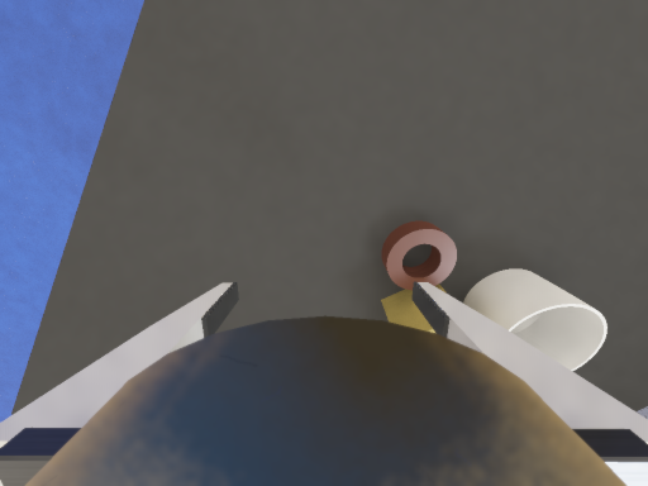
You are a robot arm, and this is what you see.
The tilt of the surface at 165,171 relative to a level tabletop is 0°.
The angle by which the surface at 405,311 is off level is 90°.
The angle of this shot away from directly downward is 24°.
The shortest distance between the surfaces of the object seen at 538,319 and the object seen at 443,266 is 4.5 cm.
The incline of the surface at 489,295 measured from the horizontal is 87°.
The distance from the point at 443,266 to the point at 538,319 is 13.4 cm.
